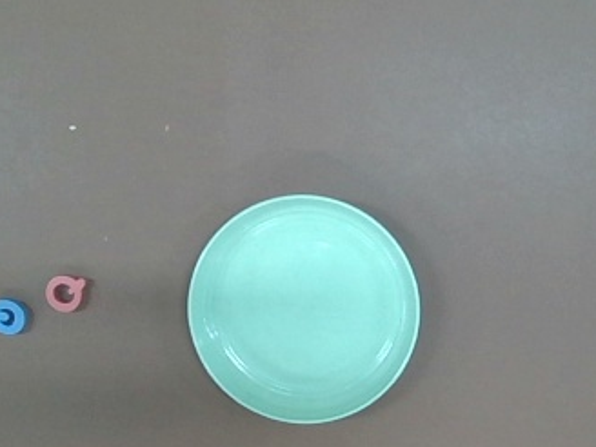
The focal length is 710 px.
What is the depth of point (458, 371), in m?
0.632
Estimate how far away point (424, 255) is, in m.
0.615
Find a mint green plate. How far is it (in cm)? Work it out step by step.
Location: (306, 298)
Edges: (189, 308), (418, 308)
Apparent span = 418 - 189 = 229 px
Actual span ≈ 19.6 cm
Distance from the camera = focal length · actual span / apparent span = 710 · 19.6 / 229 = 60.8 cm
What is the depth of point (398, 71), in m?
0.587
